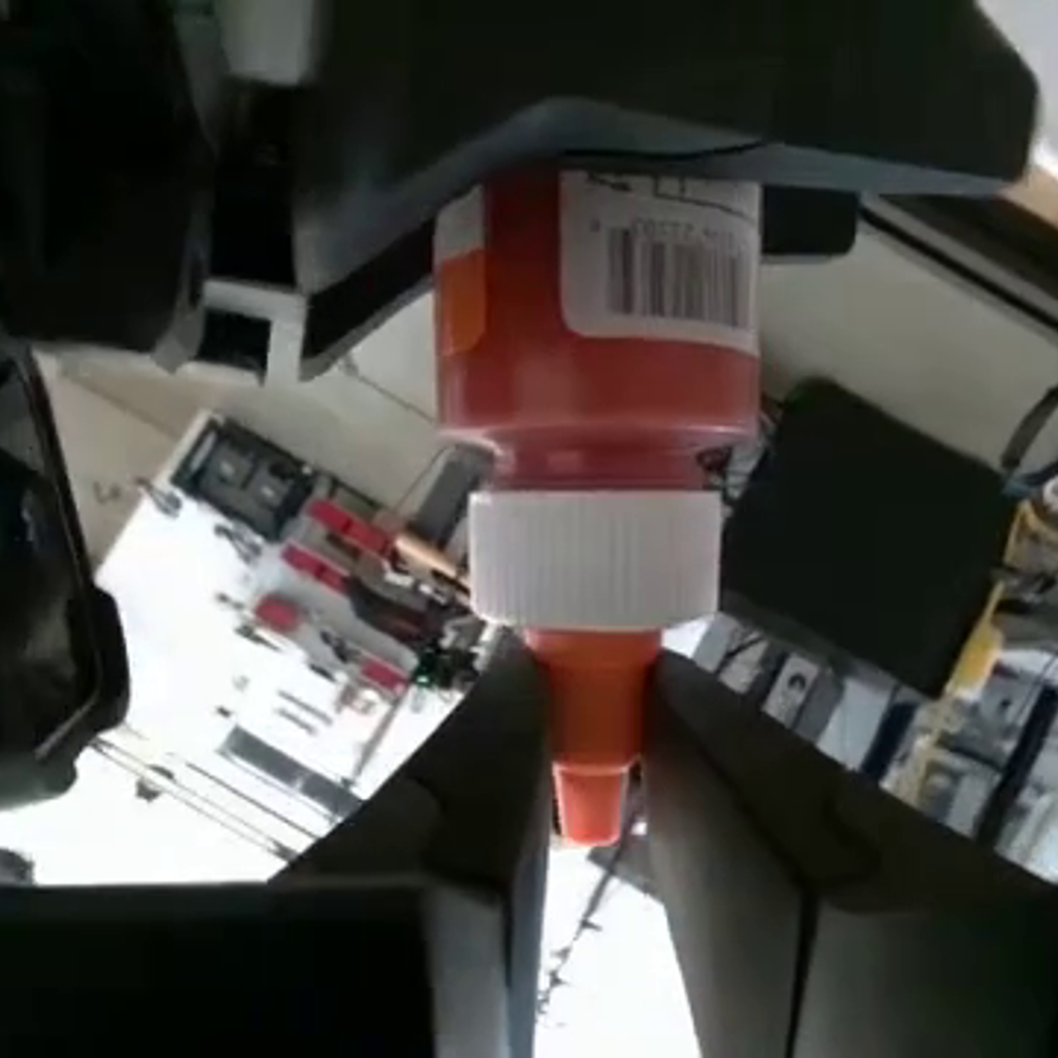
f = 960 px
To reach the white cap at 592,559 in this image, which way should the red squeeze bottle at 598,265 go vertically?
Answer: Down.
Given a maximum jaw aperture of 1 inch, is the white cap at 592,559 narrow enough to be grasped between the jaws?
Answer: Yep.
